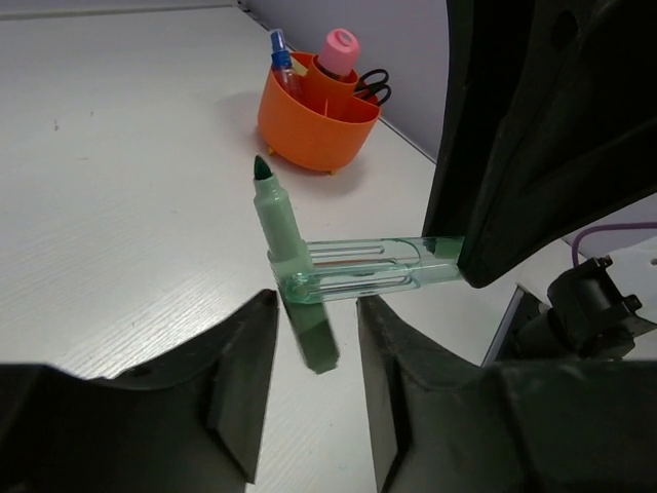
[INFO] the pink marker at x=341, y=50 distance (gripper tips): 385 mm
[INFO] left/right shift for the green marker at x=288, y=254: 7 mm to the left
